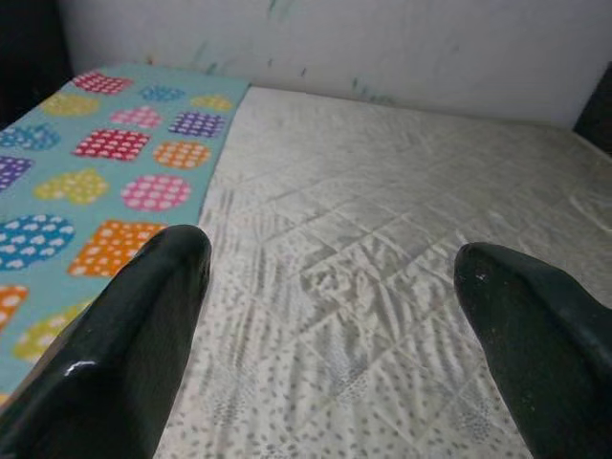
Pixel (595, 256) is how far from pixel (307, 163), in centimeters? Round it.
62 centimeters
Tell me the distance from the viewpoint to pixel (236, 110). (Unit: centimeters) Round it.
108 centimeters
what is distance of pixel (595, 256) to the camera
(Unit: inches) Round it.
30 inches
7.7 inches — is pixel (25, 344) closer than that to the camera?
Nope
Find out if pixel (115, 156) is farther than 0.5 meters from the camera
Yep
